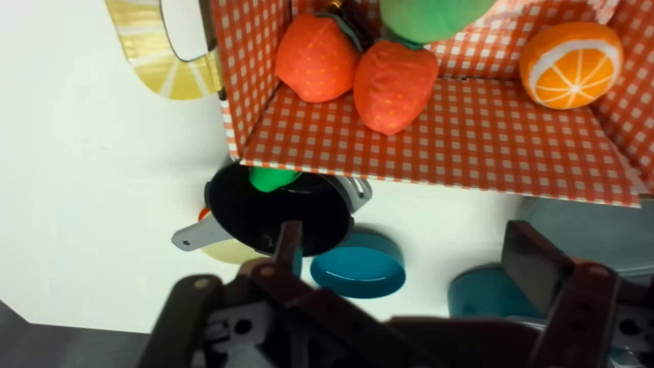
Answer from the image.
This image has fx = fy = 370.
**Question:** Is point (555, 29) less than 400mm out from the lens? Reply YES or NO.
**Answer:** YES

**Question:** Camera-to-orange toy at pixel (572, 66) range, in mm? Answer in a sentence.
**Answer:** As far as I can tell, the orange toy at pixel (572, 66) is 228mm from the camera.

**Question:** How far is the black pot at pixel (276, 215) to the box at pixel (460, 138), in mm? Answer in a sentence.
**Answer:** The Euclidean distance from the black pot at pixel (276, 215) to the box at pixel (460, 138) measures 171mm.

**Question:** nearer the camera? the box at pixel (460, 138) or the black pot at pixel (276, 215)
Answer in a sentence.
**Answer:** Of the two, the box at pixel (460, 138) and the black pot at pixel (276, 215), the one nearest the camera is the box.

